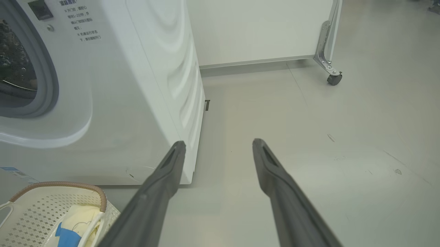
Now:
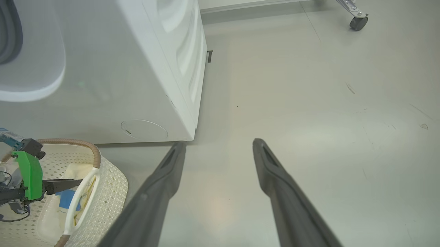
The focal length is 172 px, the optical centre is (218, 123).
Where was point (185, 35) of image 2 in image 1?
[188, 93]
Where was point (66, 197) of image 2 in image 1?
[66, 238]
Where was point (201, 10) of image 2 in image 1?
[201, 67]
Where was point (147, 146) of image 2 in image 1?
hidden
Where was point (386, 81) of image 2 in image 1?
[361, 130]
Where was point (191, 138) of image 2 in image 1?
[189, 182]
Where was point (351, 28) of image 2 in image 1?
[328, 83]
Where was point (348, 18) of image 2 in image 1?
[325, 75]
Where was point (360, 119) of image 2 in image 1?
[340, 165]
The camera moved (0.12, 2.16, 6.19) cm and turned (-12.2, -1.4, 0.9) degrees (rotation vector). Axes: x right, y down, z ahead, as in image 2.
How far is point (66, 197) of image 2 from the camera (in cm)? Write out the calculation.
Same point in image 1: (66, 238)
Lens distortion: too large to triangulate
Depth by eye ≈ 36.3 cm
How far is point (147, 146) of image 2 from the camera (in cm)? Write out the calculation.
Same point in image 1: hidden, so can't triangulate
Depth by eye ≈ 47.4 cm
